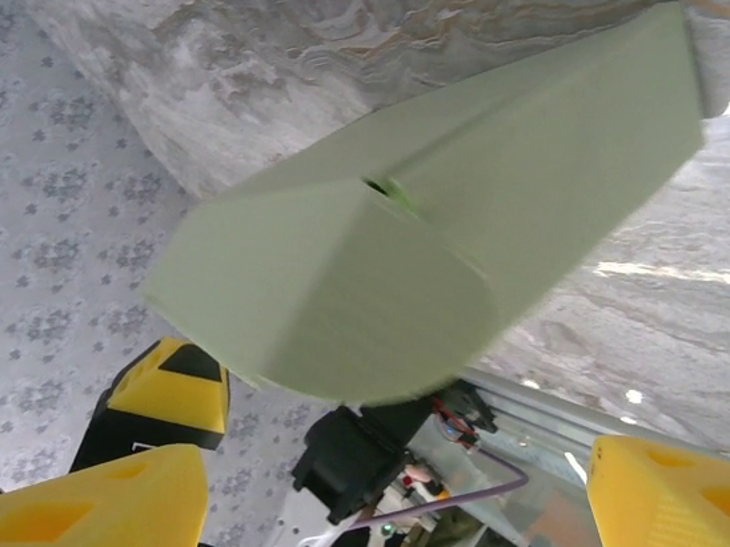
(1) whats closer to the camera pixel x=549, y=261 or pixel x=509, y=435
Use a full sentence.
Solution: Of pixel x=549, y=261 and pixel x=509, y=435, the camera is closer to pixel x=549, y=261.
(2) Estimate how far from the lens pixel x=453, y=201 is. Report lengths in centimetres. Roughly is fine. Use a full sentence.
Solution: Pixel x=453, y=201 is at a depth of 9 centimetres.
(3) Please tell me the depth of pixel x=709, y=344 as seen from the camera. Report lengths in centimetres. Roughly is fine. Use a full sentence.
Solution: Pixel x=709, y=344 has a depth from the camera of 21 centimetres.
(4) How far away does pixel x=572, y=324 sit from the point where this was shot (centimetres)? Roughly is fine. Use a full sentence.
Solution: The camera is separated from pixel x=572, y=324 by 27 centimetres.
